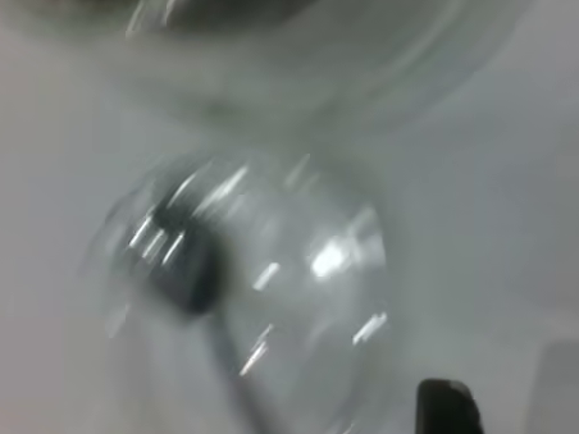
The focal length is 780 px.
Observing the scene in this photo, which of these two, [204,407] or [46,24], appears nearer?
[204,407]

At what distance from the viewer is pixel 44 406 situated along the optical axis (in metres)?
0.248

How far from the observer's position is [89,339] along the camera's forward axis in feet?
0.787

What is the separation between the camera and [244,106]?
0.701 ft

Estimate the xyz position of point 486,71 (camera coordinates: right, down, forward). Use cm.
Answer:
(4.5, -3.3, 17.7)

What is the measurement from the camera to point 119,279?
23.5cm

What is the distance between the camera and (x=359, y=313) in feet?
0.628

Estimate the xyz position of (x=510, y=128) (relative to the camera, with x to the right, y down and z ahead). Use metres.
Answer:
(0.049, -0.020, 0.174)

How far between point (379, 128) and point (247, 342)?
0.067 metres

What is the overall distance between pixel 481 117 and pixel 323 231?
0.159 ft

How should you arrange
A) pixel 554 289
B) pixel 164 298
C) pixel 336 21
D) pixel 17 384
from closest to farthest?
pixel 554 289, pixel 336 21, pixel 164 298, pixel 17 384

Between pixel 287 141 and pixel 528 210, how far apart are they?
0.066 meters

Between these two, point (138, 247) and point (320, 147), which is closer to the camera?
point (320, 147)

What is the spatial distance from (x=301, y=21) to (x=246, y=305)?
0.252 ft

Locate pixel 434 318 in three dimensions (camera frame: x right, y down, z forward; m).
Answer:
(0.034, 0.024, 0.181)

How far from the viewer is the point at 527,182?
0.562ft

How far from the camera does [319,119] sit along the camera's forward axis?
200 millimetres

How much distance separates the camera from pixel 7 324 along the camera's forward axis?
260 millimetres

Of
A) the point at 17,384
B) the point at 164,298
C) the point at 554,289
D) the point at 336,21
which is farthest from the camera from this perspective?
the point at 17,384

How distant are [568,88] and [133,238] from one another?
129 millimetres

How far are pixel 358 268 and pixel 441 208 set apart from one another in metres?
0.026

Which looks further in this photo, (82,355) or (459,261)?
(82,355)

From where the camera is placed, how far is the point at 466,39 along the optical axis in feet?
0.590
